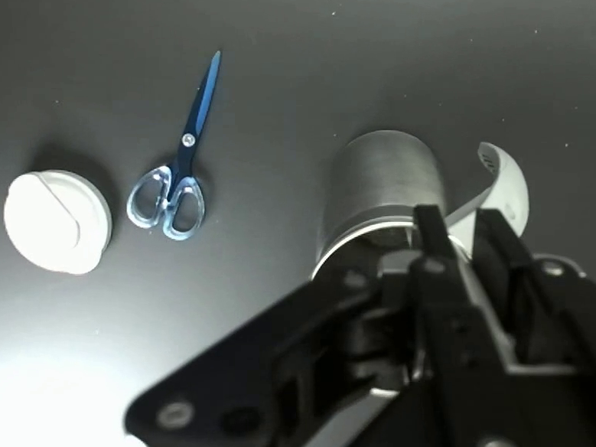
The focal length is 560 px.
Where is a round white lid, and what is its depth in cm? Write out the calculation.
Pixel: (56, 209)
Edges: (3, 207), (110, 233)
Size in the image = √((110 - 3)² + (233 - 207)²) = 110 px
True size ≈ 9.0 cm
Depth = focal length · true size / size in the image = 560 · 9.0 / 110 = 45.8 cm
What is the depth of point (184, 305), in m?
0.506
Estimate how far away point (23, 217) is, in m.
0.473
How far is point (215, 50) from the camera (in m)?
0.450
